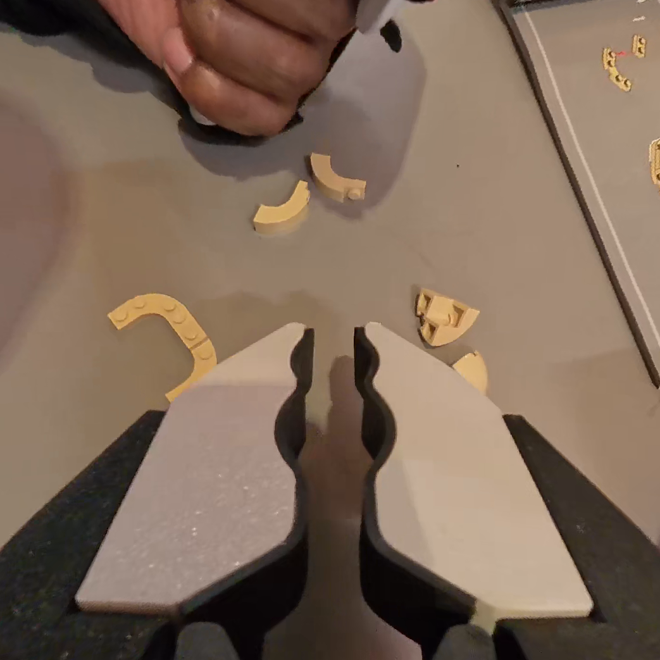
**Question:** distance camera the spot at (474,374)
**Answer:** Approximately 6.7 inches.

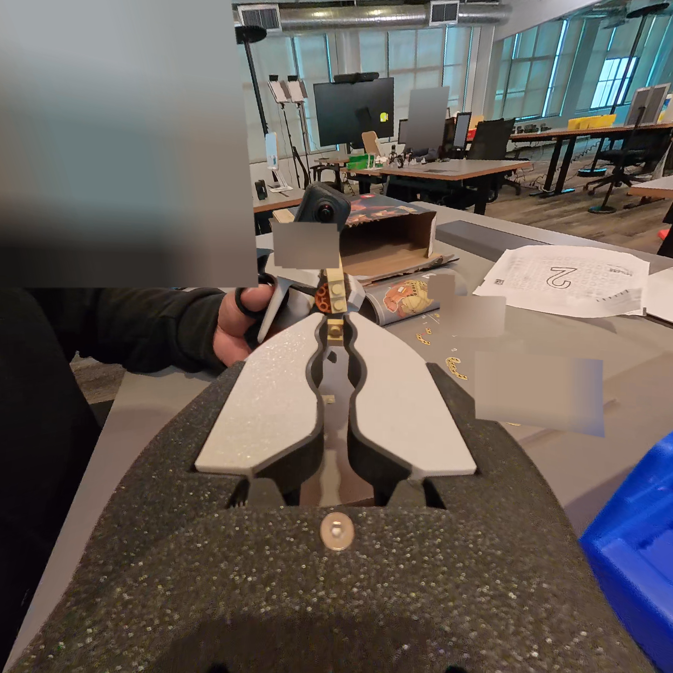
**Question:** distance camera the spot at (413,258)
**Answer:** Approximately 20.5 inches.

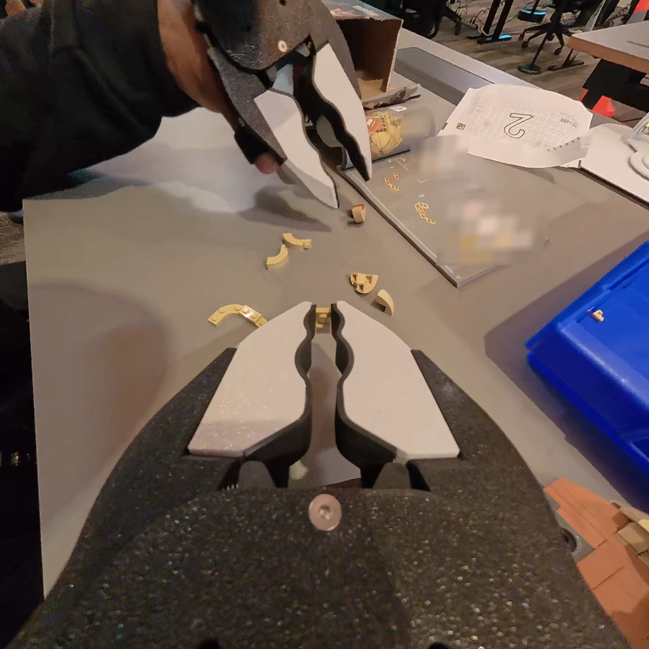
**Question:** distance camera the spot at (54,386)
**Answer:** Approximately 6.8 inches.

